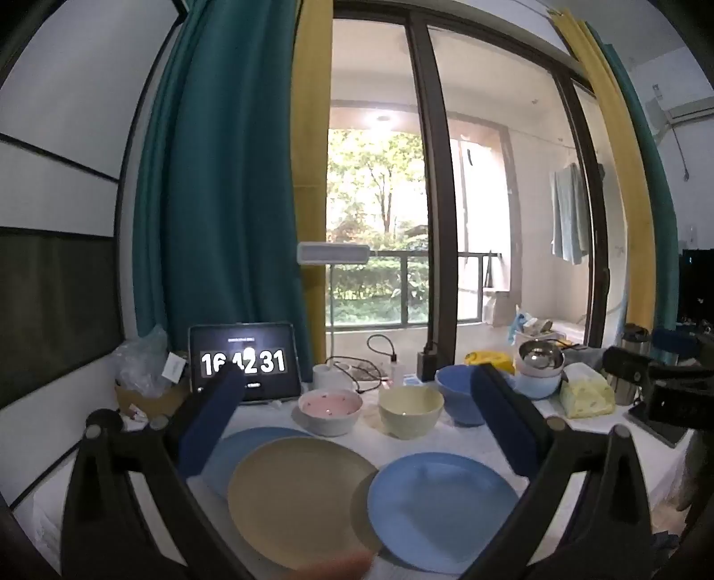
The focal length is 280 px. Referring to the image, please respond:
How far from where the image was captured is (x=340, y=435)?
43.7 cm

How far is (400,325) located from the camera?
88.75 inches

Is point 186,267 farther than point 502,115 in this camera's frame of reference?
No

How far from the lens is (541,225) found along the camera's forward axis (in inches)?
84.41

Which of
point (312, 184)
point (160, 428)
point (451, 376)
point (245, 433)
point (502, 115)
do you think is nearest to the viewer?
point (160, 428)

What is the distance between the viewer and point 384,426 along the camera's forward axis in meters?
0.47

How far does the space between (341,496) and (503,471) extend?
0.24 metres

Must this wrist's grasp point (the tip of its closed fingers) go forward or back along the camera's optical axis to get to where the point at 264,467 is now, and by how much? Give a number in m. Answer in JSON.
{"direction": "forward", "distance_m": 0.142}

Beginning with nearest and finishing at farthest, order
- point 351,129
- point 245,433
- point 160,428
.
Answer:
point 160,428 → point 245,433 → point 351,129

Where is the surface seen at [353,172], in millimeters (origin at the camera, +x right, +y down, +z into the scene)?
(-9, -750, 1669)

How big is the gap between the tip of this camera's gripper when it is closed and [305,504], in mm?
274

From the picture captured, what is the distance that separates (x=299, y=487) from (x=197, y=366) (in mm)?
355

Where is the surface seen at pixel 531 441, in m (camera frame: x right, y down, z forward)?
(0.053, 0.046, 0.060)

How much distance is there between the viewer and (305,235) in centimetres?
59.1

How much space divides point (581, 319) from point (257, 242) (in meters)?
2.70

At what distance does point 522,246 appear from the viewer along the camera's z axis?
218.5 cm

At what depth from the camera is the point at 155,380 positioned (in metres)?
0.39

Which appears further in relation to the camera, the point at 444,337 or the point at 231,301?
the point at 444,337

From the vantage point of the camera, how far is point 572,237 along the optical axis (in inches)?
56.21

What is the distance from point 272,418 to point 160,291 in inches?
16.39

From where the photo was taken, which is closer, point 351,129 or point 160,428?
point 160,428

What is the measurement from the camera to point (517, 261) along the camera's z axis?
2205mm

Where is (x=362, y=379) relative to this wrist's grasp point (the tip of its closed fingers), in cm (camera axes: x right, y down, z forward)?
(2.0, 19.5, 52.7)

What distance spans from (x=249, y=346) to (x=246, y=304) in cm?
11.2

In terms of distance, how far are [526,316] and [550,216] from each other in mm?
2211

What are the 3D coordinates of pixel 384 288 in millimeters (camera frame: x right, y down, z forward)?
(244, 8, 2230)

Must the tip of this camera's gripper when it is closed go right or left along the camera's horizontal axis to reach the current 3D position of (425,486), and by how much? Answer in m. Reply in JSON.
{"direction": "right", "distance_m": 0.095}
